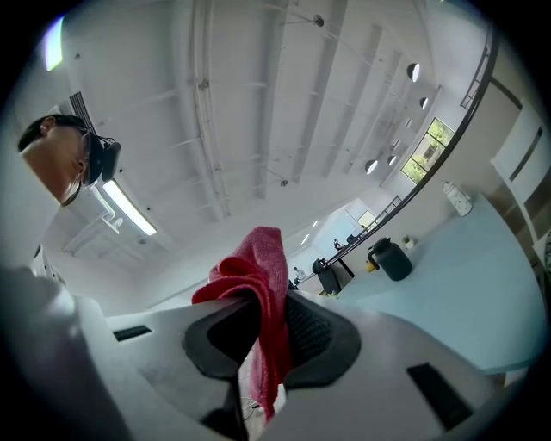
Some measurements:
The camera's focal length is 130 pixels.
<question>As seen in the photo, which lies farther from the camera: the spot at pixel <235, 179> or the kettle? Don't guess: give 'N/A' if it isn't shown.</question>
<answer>the spot at pixel <235, 179></answer>
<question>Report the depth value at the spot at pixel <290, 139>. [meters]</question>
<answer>roughly 2.93 metres</answer>
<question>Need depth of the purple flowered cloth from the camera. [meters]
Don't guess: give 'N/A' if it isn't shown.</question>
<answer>N/A</answer>
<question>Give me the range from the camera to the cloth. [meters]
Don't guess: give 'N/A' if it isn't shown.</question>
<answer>roughly 0.09 metres</answer>
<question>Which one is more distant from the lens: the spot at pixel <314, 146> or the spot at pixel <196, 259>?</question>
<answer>the spot at pixel <314, 146></answer>
